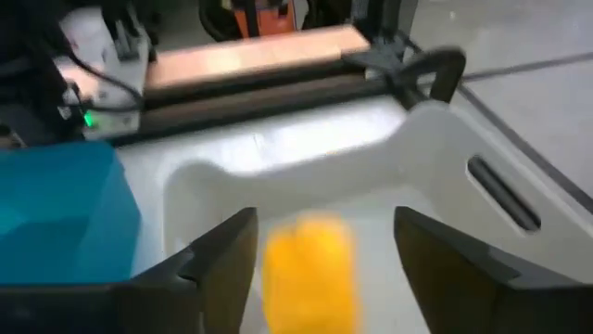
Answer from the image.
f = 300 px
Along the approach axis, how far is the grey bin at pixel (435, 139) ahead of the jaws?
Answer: 4.6 inches
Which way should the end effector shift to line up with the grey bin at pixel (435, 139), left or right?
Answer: Right
